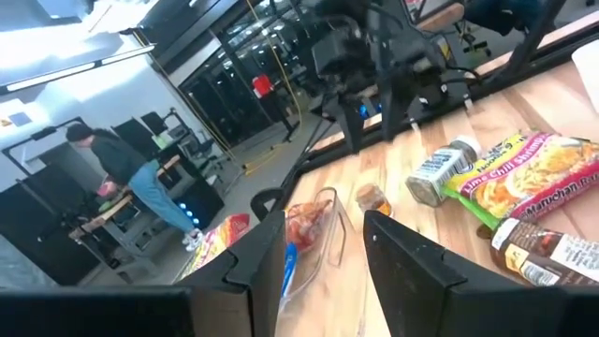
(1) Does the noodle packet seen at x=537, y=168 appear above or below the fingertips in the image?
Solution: above
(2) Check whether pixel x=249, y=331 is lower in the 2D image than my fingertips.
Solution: yes
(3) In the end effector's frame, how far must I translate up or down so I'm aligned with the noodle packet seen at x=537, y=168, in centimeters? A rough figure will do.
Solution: 5 cm down
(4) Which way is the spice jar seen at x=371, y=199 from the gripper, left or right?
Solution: right
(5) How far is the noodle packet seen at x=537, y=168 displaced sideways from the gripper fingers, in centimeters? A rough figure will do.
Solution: 24 cm to the right
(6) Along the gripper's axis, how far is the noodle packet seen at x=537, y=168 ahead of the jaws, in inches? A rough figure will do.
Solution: about 8 in
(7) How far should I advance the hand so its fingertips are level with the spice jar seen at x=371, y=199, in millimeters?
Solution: about 303 mm
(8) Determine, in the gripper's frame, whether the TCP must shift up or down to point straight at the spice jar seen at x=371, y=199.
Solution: down
